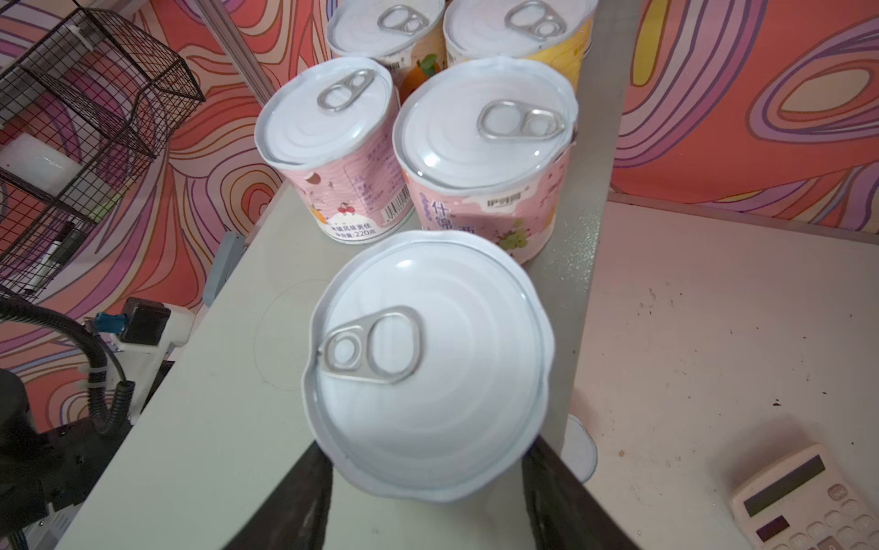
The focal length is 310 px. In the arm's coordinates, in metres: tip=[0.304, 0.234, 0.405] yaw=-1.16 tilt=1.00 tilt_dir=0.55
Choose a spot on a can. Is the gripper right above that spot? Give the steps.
Can: pixel (325, 123)
Where the gripper would land: (418, 450)
Offset right in the picture: about -0.043 m
Offset up in the picture: about 0.135 m
Picture right, in the arm's axes = (cos(yaw), sin(yaw)) = (cos(-1.16), sin(-1.16)) = (0.399, -0.917)
Picture up, in the arm's axes = (-sin(yaw), cos(yaw)) = (0.917, 0.399)
Move = offset right * picture right + offset up * picture up = -0.043 * (0.399, -0.917) + 0.135 * (0.917, 0.399) = (0.107, 0.093) m
Goal = tip + move = (0.304, 0.234) + (0.107, 0.093) = (0.411, 0.327) m
Distance to move = sqrt(0.107^2 + 0.093^2) = 0.142 m
Lined up (within 0.02 m)? 0.142 >= 0.02, so no
